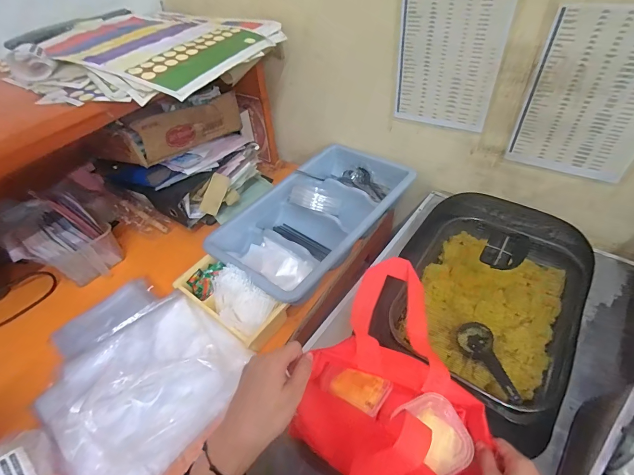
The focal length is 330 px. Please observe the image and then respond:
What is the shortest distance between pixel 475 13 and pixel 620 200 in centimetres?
45.6

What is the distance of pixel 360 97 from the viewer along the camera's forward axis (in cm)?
84.7

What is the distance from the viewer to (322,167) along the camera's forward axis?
3.110 feet

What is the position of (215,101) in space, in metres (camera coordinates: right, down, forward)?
(-0.262, -0.351, 0.856)

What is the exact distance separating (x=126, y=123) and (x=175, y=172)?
0.597 ft

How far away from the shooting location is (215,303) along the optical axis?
25.37 inches

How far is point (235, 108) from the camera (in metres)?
0.93

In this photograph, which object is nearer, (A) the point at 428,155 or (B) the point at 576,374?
(B) the point at 576,374

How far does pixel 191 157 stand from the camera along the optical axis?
0.83 m

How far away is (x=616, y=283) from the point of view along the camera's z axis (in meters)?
0.65

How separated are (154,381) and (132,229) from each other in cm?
44.7

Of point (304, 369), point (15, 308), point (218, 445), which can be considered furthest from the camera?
point (15, 308)

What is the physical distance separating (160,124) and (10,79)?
0.900 feet

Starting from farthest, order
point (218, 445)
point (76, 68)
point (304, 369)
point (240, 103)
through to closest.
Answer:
point (240, 103) > point (76, 68) > point (304, 369) > point (218, 445)

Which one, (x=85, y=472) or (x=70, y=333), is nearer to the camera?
(x=85, y=472)

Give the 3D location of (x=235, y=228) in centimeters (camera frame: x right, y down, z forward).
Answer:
(-19.3, -2.2, 79.3)

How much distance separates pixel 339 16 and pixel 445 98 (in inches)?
11.77

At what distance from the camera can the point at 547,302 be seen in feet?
1.97

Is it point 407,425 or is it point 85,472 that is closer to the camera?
point 407,425

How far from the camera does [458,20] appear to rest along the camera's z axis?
2.046ft

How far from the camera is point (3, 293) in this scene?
730 millimetres

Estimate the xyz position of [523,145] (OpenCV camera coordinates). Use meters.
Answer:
(0.432, -0.193, 0.696)

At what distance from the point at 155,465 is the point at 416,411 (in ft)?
1.31
